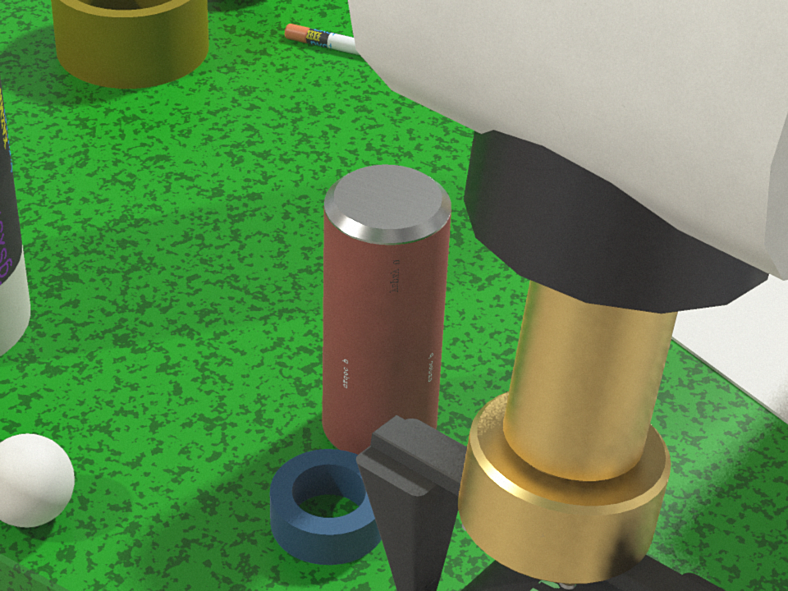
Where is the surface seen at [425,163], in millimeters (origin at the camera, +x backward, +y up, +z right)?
(-975, 74, 18)

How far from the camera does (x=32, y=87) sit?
1.021 meters

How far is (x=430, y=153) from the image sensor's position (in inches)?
38.71

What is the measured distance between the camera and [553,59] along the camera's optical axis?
0.384 m

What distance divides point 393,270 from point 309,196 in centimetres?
23.9

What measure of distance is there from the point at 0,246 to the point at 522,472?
1.297 ft

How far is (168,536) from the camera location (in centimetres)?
75.6

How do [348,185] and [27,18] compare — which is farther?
[27,18]

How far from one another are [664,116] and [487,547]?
17.0 centimetres

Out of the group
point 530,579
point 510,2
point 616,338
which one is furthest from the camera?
point 530,579

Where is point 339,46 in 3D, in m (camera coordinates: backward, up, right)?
(-1.057, 0.151, -0.033)

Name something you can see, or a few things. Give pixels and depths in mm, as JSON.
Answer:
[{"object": "can", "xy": [382, 301], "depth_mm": 727}]

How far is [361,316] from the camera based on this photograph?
73.5 centimetres

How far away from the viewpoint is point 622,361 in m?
0.460

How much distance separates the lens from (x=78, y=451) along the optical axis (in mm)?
794

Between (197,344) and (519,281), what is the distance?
0.170m

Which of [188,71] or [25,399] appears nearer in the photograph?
[25,399]

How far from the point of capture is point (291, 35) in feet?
3.495
